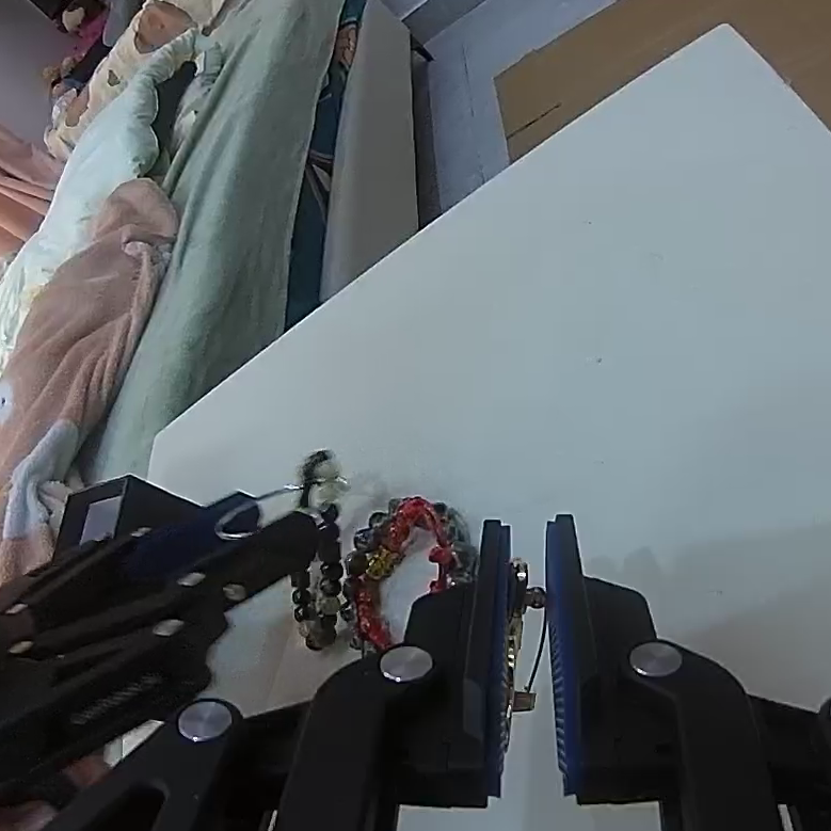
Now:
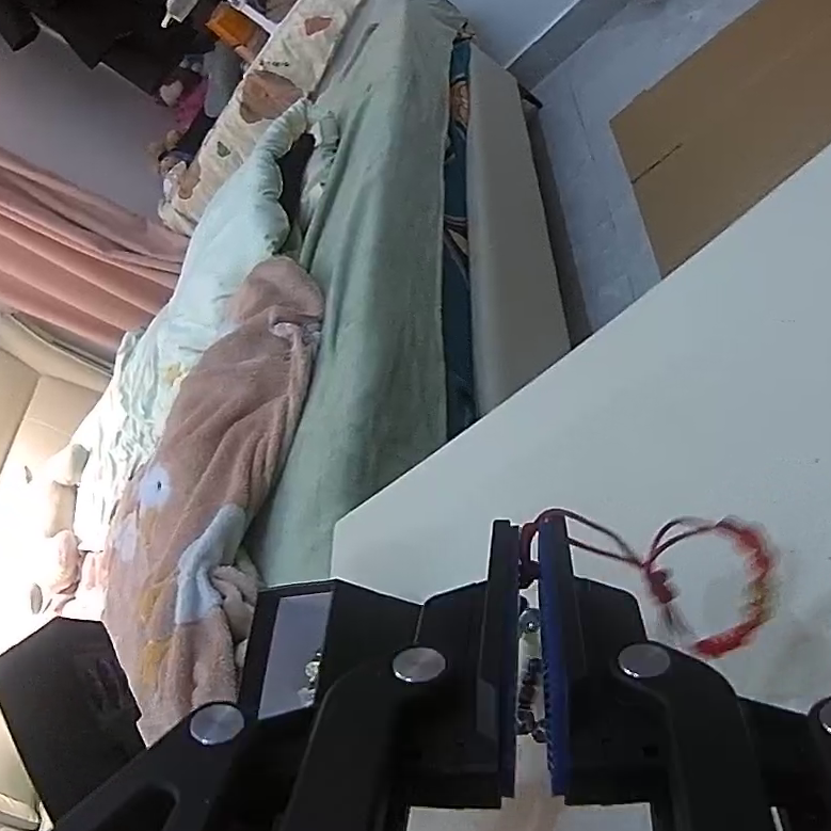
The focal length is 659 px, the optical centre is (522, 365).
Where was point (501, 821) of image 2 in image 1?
hidden
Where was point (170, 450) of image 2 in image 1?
[15, 366]
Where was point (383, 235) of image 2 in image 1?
[243, 161]
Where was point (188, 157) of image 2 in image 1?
[79, 84]
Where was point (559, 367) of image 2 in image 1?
[372, 273]
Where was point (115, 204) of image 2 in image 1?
[3, 128]
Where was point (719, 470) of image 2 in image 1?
[501, 371]
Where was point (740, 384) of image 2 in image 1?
[533, 286]
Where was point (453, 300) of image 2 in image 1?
[307, 233]
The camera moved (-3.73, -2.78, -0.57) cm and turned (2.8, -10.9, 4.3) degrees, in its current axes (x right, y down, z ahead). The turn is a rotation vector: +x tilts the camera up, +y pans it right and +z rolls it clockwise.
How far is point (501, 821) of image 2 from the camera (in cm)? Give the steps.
In image 1: hidden, so can't triangulate
Estimated depth ≈ 23.9 cm
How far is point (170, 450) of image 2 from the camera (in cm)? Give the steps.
In image 1: (15, 366)
Lens distortion: too large to triangulate
Estimated depth ≈ 65.2 cm
